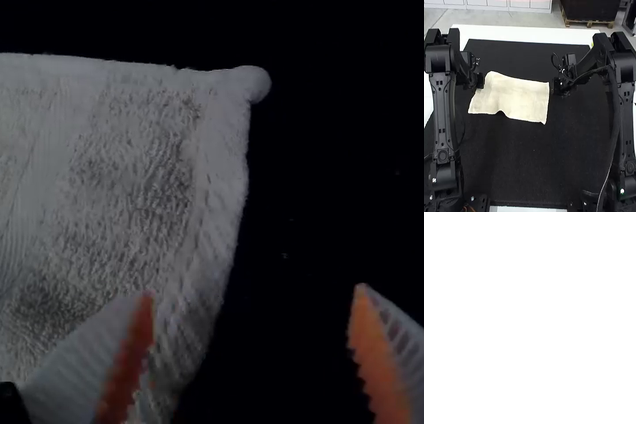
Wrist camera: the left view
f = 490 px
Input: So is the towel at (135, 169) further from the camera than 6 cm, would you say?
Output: Yes.
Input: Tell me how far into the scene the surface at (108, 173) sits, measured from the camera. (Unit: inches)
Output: It's roughly 5.6 in from the lens.
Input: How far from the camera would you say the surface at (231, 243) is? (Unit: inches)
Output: Depth: 4.9 in.
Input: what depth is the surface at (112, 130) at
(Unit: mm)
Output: It's roughly 147 mm from the lens.
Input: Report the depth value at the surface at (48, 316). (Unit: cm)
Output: That's 13.7 cm.
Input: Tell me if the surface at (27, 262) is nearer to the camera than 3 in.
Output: No.
